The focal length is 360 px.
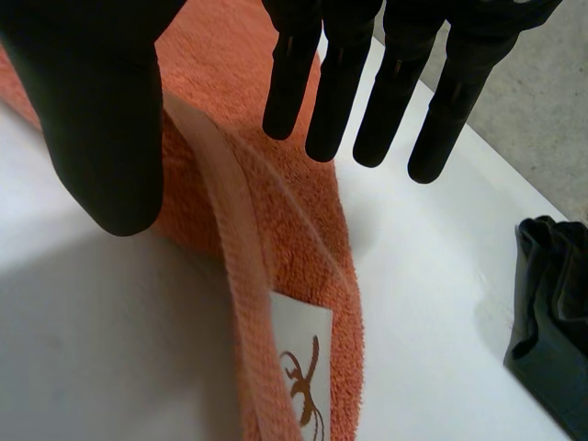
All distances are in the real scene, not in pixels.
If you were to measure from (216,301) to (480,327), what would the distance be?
0.165 metres

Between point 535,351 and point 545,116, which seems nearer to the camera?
point 535,351

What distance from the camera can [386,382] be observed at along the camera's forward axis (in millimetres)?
151

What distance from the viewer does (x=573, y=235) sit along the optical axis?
1.012 ft

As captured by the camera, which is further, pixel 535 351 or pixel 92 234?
pixel 535 351

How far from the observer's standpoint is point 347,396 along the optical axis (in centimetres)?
13.4

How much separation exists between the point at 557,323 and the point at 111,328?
0.244 m

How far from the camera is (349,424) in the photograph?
12.8 centimetres

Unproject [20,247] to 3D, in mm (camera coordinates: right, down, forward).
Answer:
(-82, 9, 108)

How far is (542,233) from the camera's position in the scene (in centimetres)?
31.2

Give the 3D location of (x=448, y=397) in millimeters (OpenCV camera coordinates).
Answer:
(73, 83, 165)

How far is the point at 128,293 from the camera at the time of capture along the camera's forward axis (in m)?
0.116

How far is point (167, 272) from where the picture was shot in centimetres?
12.7

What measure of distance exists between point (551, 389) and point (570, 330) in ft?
0.135

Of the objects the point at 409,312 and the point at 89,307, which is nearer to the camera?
the point at 89,307

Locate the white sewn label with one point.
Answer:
[299, 368]

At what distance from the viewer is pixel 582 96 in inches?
18.23

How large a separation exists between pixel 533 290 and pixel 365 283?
6.00 inches
